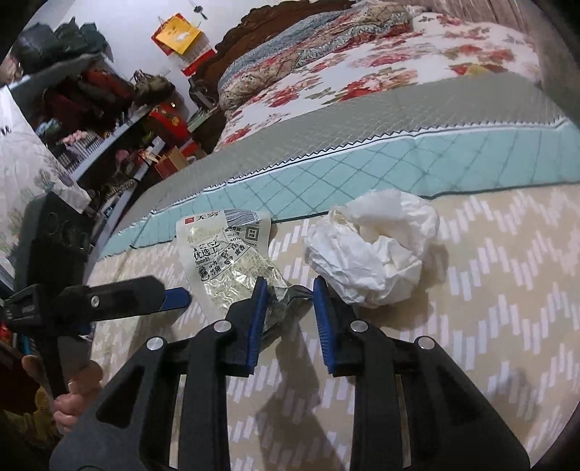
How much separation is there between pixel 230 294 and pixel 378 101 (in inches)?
11.48

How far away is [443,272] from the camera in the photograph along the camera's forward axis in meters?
0.097

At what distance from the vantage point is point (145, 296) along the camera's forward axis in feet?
0.320

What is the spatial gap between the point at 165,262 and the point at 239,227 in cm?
14.9

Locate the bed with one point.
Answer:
[489,290]

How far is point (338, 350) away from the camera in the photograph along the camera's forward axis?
0.223ft

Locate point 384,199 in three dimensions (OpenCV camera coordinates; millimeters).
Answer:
(42, -15, 93)

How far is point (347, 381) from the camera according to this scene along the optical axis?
0.090 meters

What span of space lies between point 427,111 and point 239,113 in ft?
3.185

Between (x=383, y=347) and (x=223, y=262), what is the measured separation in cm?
11.6

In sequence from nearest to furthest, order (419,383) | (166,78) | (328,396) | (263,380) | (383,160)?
(419,383), (328,396), (263,380), (383,160), (166,78)

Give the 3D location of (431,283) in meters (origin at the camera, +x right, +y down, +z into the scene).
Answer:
(0.074, 0.027, 0.098)

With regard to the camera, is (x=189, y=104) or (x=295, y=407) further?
(x=189, y=104)

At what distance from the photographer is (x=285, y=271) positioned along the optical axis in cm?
15.3

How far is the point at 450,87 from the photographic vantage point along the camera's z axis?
0.192 metres

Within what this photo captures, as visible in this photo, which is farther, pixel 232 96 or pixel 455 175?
pixel 232 96

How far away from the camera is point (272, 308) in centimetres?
12.6

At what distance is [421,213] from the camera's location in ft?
0.277
